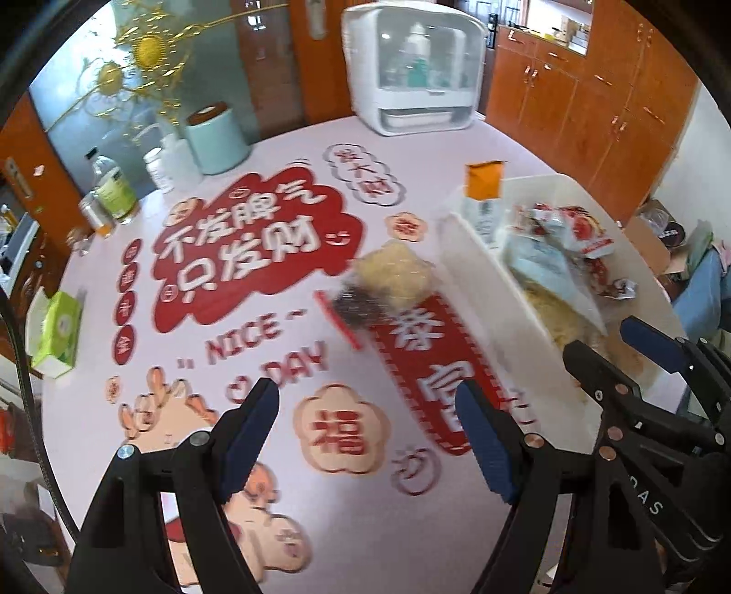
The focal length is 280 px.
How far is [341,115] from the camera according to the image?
57.0 cm

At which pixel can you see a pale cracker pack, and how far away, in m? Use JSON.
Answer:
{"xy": [395, 274], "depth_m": 0.290}

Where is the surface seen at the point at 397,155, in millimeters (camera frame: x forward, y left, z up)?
(457, -62, 282)

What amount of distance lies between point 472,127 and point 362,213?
424 mm

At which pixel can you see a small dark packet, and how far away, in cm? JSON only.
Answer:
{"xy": [361, 310], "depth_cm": 28.1}

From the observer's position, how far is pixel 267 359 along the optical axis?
28.0 cm

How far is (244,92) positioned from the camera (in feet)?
1.476

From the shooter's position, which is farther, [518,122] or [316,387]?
[518,122]

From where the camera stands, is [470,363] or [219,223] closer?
[470,363]

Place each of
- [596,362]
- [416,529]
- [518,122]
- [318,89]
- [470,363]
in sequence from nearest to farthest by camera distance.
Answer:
[596,362], [416,529], [470,363], [318,89], [518,122]

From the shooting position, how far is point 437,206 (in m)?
0.383

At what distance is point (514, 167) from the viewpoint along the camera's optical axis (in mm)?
445

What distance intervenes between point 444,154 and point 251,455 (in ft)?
1.796

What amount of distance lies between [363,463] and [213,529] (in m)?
0.209

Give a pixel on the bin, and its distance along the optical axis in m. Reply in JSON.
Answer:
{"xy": [475, 255], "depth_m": 0.252}

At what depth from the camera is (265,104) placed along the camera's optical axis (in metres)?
0.497

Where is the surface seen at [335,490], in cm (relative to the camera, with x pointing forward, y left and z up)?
(21.5, 2.6, -16.3)

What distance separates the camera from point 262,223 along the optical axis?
0.381 meters

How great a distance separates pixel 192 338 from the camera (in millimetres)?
293

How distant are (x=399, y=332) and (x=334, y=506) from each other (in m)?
0.185
